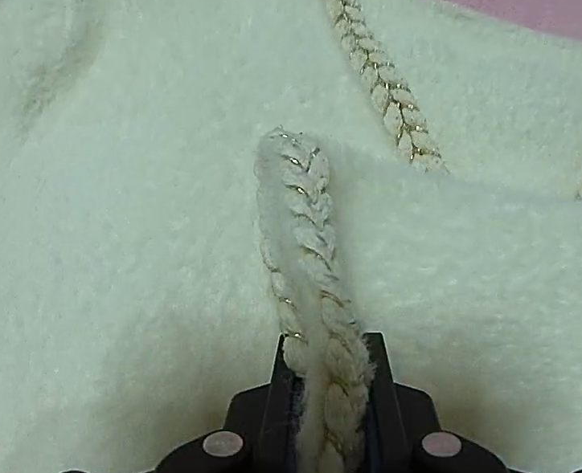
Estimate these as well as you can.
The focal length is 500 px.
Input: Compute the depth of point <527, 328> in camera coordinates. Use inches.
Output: Approximately 5.2 in.
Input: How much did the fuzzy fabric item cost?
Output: Can't tell the price from this photo.
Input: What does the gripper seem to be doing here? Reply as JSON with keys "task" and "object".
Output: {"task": "gripping and lifting or moving fabric, possibly folding it", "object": "fuzzy white fabric item with braided trim"}
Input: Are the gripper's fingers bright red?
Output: No, they're black.
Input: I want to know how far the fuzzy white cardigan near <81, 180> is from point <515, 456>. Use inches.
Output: Approximately 6.2 in.
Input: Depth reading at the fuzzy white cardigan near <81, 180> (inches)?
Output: Approximately 5.8 in.
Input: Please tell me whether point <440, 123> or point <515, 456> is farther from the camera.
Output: Point <440, 123>.
